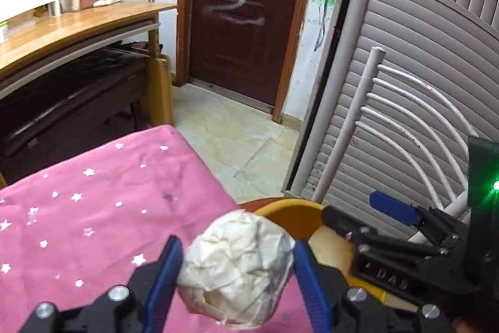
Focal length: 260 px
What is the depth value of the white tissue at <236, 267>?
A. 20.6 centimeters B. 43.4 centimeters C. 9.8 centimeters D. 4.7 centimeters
C
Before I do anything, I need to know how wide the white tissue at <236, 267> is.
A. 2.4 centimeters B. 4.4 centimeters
B
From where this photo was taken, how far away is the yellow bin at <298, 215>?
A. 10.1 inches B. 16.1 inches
B
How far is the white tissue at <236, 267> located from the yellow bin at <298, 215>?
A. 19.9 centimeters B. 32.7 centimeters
B
